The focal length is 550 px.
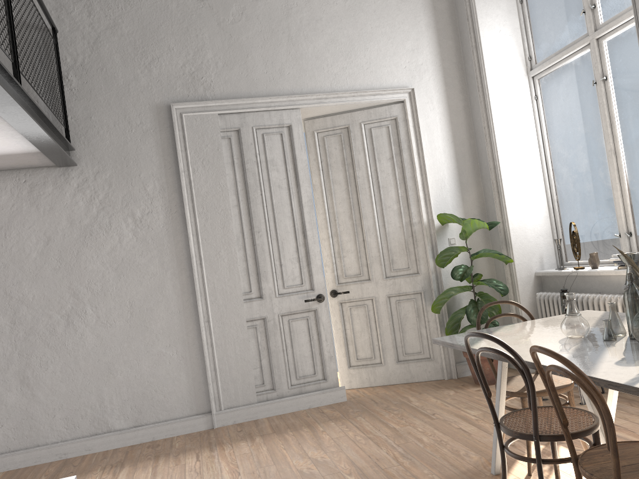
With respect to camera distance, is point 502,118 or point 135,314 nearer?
point 135,314

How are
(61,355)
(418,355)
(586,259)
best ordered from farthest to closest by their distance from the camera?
(418,355) → (586,259) → (61,355)

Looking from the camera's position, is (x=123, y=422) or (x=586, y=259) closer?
(x=123, y=422)

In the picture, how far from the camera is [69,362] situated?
4685 mm

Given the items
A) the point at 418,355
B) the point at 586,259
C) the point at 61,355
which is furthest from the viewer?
the point at 418,355

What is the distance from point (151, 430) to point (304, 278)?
1.90 meters

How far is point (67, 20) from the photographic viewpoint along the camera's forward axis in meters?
4.86

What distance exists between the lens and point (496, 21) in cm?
544

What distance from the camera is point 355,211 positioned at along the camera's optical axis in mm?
5662

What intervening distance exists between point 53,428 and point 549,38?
18.4ft

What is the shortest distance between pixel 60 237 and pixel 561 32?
4805mm

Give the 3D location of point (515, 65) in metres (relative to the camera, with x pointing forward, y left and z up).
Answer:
(5.46, -1.94, 1.77)

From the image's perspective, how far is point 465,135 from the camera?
18.7 feet

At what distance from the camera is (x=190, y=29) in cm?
510

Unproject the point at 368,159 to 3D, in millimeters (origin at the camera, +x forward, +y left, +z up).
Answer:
(5640, -499, 860)

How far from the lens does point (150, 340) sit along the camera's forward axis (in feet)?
15.9

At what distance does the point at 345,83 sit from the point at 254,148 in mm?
1114

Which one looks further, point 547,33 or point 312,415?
point 547,33

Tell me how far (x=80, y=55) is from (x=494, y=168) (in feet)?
13.0

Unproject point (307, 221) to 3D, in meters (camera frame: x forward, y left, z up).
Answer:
(5.27, 0.11, 0.21)

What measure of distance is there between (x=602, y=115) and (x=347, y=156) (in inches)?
91.8

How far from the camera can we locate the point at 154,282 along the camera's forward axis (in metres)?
4.89

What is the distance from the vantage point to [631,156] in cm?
444
